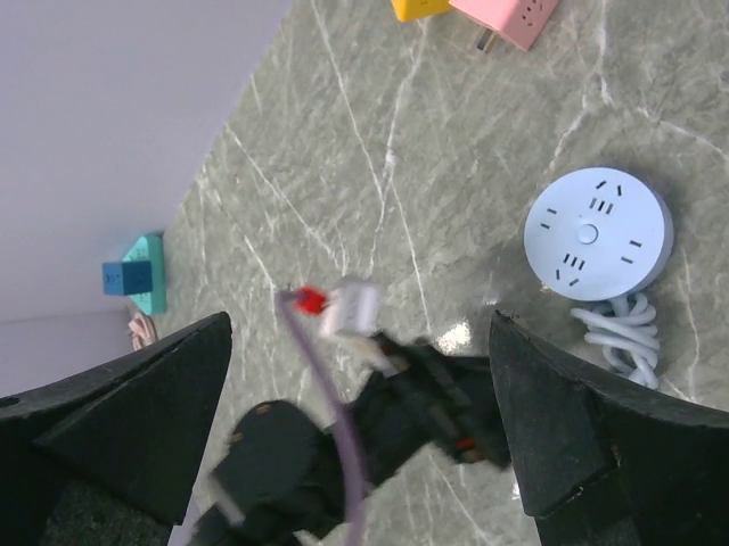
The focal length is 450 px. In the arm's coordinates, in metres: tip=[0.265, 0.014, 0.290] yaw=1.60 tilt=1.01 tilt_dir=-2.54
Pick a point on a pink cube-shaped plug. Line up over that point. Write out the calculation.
Pink cube-shaped plug: at (517, 22)
Where the gripper would land: (586, 273)
Gap right in the picture ~ -0.054 m
Gap up in the picture ~ 0.196 m
Picture right, in the arm's axes = (cos(yaw), sin(yaw)) = (cos(1.60), sin(1.60)) = (-0.029, 1.000)
Picture up, in the arm's axes = (-sin(yaw), cos(yaw)) = (-1.000, -0.029)
Move = gap right * picture right + gap up * picture up = -0.054 * (-0.029, 1.000) + 0.196 * (-1.000, -0.029) = (-0.194, -0.060) m
Goal = tip + move = (0.265, 0.014) + (-0.194, -0.060) = (0.071, -0.046) m
Distance to move = sqrt((-0.194)**2 + (-0.060)**2) = 0.203 m
Lined up to begin with (within 0.02 m)? 0.203 >= 0.02, so no
